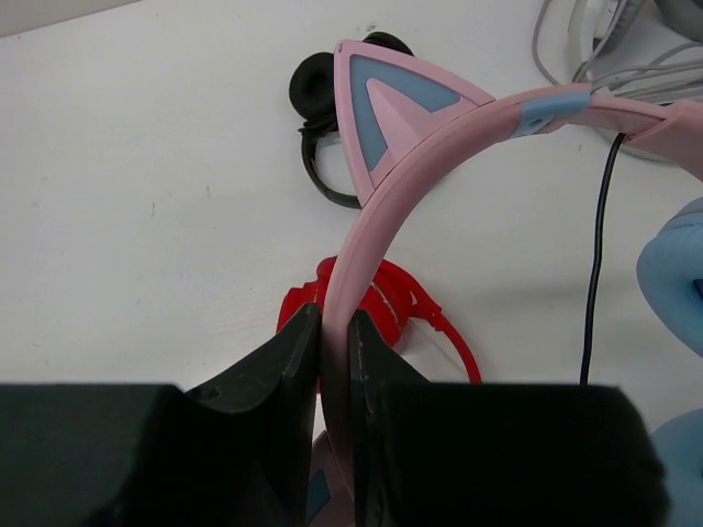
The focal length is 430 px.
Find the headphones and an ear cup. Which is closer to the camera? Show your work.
Headphones: pixel (413, 120), depth ~ 13.5 cm
Ear cup: pixel (311, 88), depth ~ 43.3 cm
Compare the depths: 13.5 < 43.3
Answer: headphones
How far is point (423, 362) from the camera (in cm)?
37.2
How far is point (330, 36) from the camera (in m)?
0.50
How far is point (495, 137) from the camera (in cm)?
13.5
